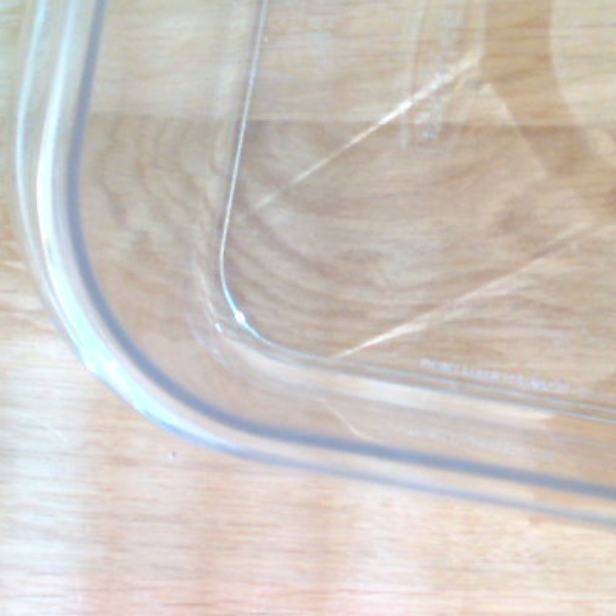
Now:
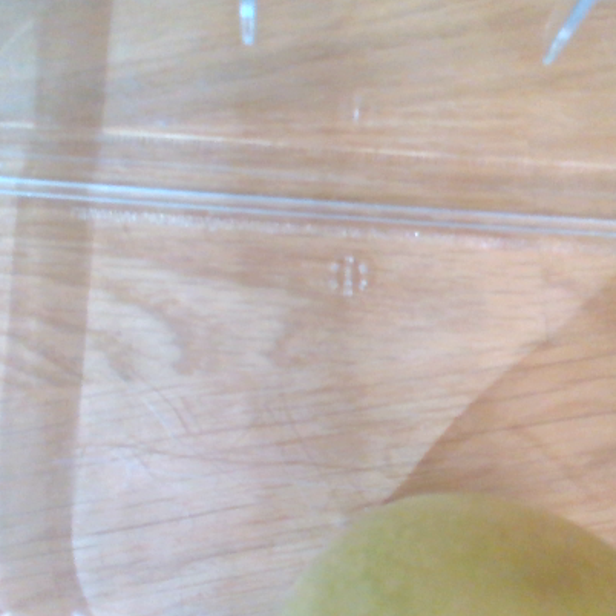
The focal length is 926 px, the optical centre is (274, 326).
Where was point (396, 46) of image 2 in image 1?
out of view
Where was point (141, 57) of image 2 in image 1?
out of view
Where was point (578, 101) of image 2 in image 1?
out of view
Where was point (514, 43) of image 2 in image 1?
out of view
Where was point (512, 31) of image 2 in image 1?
out of view
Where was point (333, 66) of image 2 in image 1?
out of view
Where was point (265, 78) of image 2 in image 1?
out of view
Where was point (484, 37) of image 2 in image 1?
out of view
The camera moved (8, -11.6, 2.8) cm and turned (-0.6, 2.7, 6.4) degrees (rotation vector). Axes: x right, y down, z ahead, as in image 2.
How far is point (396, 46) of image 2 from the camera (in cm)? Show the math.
Same point in image 1: out of view, so can't triangulate
Depth by eye ≈ 19.4 cm
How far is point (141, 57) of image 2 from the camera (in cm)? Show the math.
Same point in image 1: out of view, so can't triangulate
Depth by eye ≈ 19.2 cm
